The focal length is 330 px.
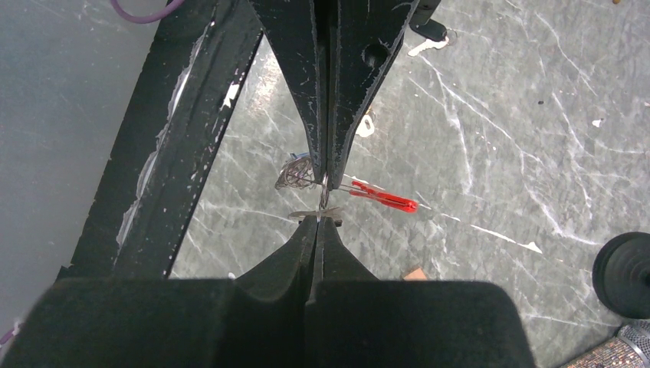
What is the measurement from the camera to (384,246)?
42.1cm

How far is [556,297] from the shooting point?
427 millimetres

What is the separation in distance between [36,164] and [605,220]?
0.723 metres

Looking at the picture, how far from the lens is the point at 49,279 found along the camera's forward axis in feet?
1.348

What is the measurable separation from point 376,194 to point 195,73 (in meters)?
0.268

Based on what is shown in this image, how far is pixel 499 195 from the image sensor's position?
42.2 cm

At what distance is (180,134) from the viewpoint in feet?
1.342

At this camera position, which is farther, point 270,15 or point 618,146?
point 618,146

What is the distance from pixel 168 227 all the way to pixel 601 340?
22.70 inches

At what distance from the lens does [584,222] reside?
16.71 inches

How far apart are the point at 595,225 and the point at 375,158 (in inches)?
11.71

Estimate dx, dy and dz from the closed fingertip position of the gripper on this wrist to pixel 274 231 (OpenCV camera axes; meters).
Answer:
(-0.065, 0.043, 0.269)

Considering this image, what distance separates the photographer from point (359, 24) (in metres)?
0.091

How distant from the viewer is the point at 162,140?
1.338ft

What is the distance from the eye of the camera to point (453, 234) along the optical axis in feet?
1.386

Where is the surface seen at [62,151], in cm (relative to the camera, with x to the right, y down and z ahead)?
(-33.2, -3.8, 40.7)

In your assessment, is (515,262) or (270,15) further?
(515,262)

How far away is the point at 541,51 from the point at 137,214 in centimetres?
54.7

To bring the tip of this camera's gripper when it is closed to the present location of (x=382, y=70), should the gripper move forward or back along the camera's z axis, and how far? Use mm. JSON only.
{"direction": "back", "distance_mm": 43}

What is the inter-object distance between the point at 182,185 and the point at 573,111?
504 millimetres

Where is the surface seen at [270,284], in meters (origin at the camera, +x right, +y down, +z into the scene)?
(-0.014, 0.023, 0.075)

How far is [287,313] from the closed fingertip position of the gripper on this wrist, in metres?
0.103

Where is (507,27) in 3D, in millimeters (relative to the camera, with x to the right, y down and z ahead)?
(222, -194, 415)

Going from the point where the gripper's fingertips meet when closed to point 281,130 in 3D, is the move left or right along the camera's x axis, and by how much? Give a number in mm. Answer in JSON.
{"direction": "left", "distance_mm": 56}

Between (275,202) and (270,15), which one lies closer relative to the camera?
(270,15)
